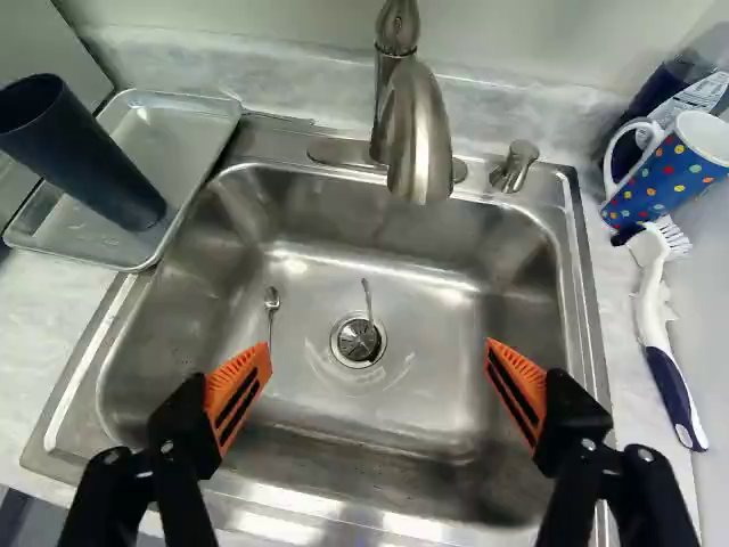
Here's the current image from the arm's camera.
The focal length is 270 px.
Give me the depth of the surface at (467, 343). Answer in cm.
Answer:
54.2 centimeters
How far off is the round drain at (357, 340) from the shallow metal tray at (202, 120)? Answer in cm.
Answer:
48.5 centimeters
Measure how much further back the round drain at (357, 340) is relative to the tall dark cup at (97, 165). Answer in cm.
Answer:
26.0 centimeters
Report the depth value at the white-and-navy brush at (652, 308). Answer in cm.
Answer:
34.1 centimeters
